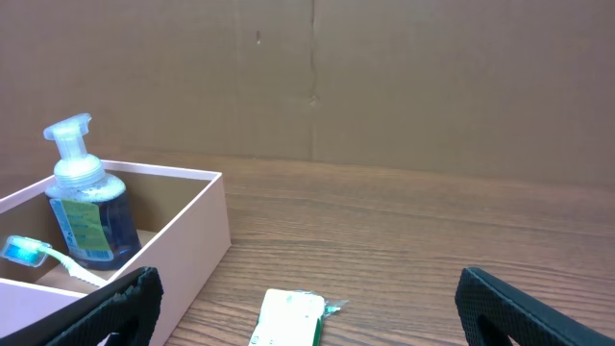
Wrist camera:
Operator: how far ahead of the gripper tips is the green packet along its axis
I need it in cm.
Robot: 13.2
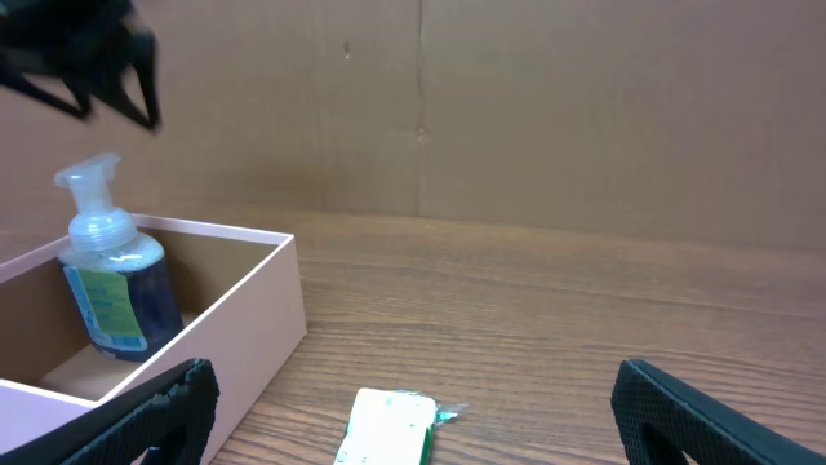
Operator: how far ahead of the gripper tips is the green packet along its axis
I need it in cm.
Robot: 13.1
